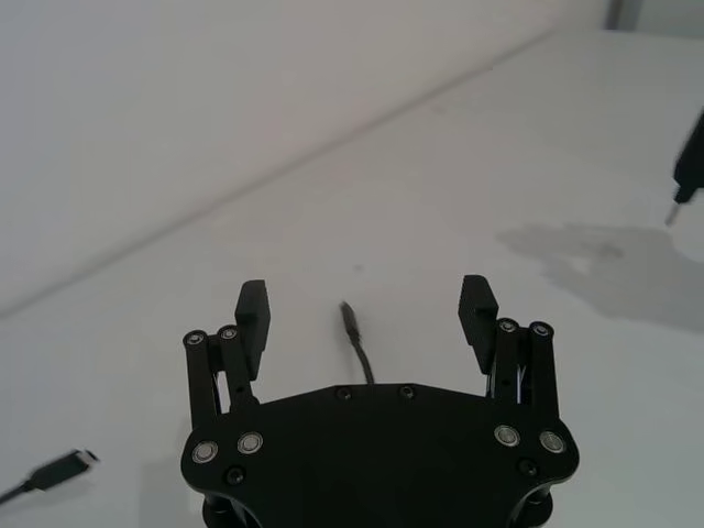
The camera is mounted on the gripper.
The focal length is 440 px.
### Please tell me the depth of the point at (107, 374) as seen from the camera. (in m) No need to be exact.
0.40 m

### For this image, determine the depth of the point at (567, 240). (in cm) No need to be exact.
40 cm

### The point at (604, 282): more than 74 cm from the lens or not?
nope

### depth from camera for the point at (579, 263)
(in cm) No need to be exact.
38 cm

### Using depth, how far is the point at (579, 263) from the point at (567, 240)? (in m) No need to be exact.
0.03 m

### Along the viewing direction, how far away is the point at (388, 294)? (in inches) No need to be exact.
16 in

